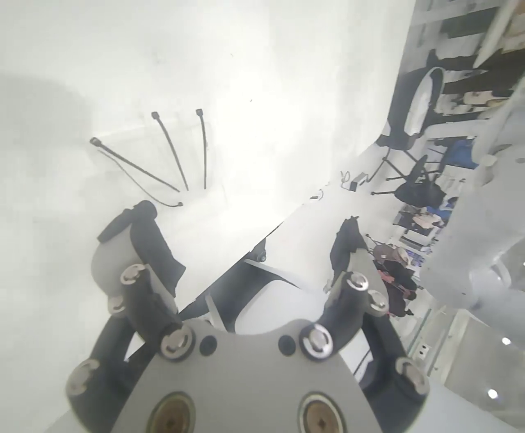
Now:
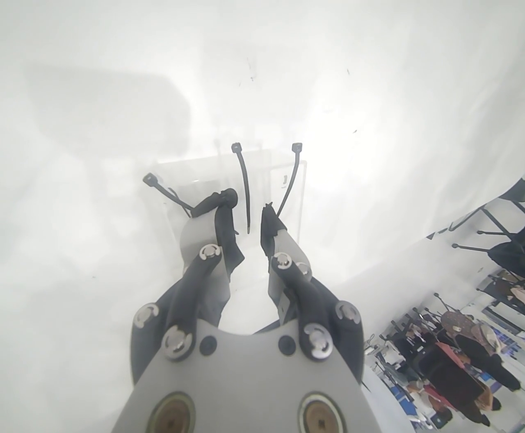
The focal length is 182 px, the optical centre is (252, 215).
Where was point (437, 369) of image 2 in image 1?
hidden
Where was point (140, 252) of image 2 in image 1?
[96, 212]
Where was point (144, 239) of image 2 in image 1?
[96, 200]
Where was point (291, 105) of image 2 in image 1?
[193, 79]
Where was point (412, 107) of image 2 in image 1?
[286, 77]
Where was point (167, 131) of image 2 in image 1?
[94, 104]
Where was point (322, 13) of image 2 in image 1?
[197, 8]
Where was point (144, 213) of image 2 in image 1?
[91, 176]
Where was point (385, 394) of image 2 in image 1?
[318, 291]
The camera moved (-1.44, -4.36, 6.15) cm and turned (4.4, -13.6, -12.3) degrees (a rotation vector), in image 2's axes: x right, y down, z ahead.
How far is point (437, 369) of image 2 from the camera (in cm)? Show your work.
In image 1: hidden, so can't triangulate
Depth by eye ≈ 246.9 cm
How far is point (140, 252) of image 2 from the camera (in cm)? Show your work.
In image 1: (96, 212)
Lens distortion: small
Corrected for the turn = (96, 212) rotated by (-4.4, 13.6, 12.3) degrees = (162, 201)
Shift in y = 201 - 252 = -51 px
Pixels from centre = 201 - 215 = -14 px
Depth = (focal length · move down - pixels from centre · move ahead) / shift = (182 · (-4.36) - (-14) · 6.15) / (-51) = (-793.52 - (-86.1)) / (-51) = -707.42 / (-51) = 13.9 cm
